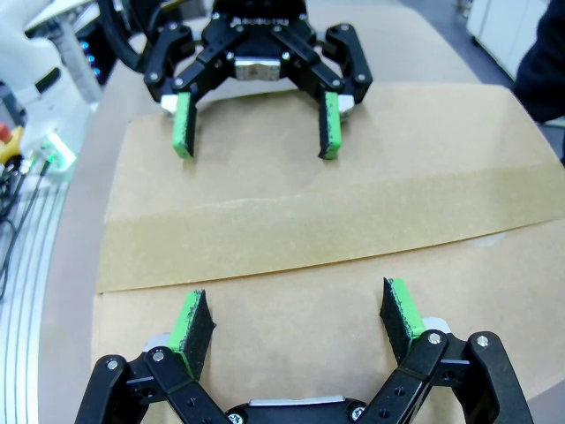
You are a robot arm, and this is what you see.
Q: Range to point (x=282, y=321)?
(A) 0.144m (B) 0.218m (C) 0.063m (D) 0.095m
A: A
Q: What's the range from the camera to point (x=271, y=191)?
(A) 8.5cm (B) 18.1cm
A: B
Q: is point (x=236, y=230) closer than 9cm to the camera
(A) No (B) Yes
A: A
